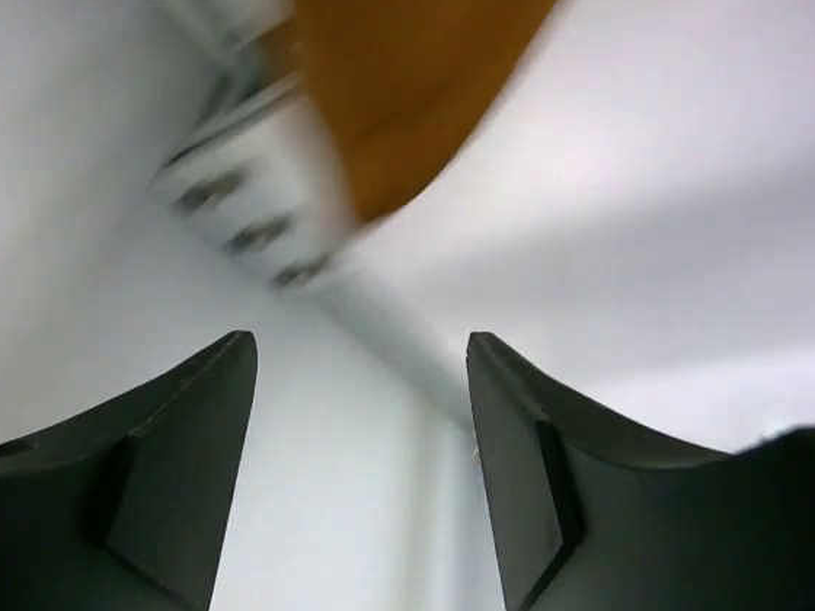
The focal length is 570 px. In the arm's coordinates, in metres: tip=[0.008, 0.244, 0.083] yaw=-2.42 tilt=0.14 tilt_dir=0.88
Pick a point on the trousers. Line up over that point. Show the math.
Trousers: at (415, 57)
Going straight down, the gripper lands at: (390, 147)
Offset right in the image ≈ 0.009 m
Offset up in the image ≈ 0.043 m
Image right, in the arm's axes = (cos(yaw), sin(yaw)) = (cos(-2.42), sin(-2.42)) = (-0.751, -0.661)
Image up, in the arm's axes = (-sin(yaw), cos(yaw)) = (0.661, -0.751)
Move = offset right * image right + offset up * image up = 0.009 * (-0.751, -0.661) + 0.043 * (0.661, -0.751) = (0.022, -0.038) m
New position = tip + move = (0.008, 0.244) + (0.022, -0.038) = (0.030, 0.206) m
Length of the move = sqrt(0.022^2 + (-0.038)^2) = 0.044 m
Lined up already (within 0.02 m)? 0.044 >= 0.02, so no
